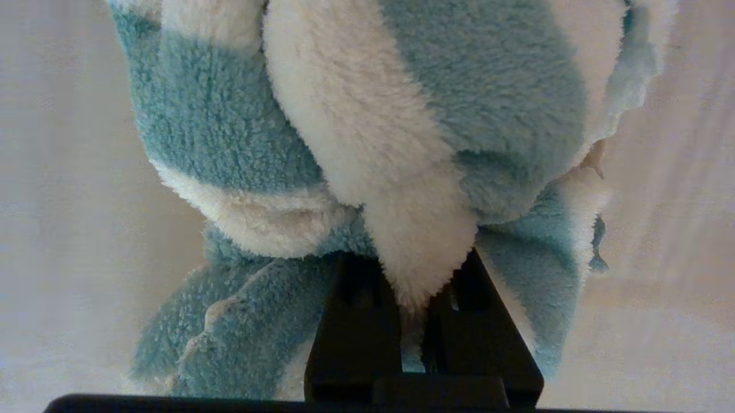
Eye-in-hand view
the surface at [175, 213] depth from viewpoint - 15.6 cm
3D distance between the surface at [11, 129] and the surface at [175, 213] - 6.2 cm
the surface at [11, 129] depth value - 13.6 cm
